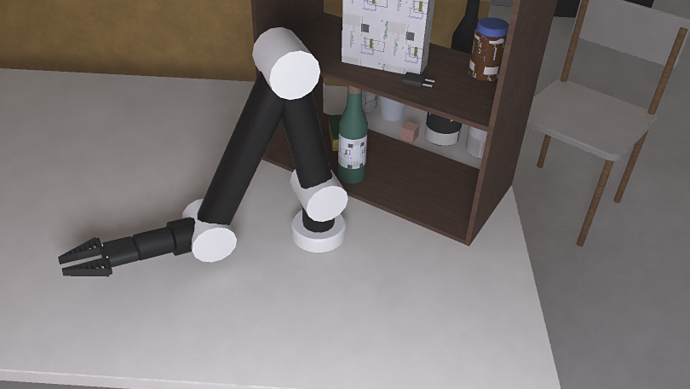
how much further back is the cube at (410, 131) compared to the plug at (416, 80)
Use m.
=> The cube at (410, 131) is 0.34 meters farther back.
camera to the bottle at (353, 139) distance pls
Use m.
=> Somewhere near 1.29 meters.
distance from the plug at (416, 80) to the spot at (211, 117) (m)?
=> Somewhere around 0.63 meters.
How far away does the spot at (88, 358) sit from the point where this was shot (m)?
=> Close to 1.00 meters.
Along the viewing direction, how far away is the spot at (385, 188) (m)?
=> Close to 1.35 meters.
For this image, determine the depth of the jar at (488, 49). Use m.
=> Close to 1.14 meters.
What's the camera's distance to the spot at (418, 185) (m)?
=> Maybe 1.36 meters.
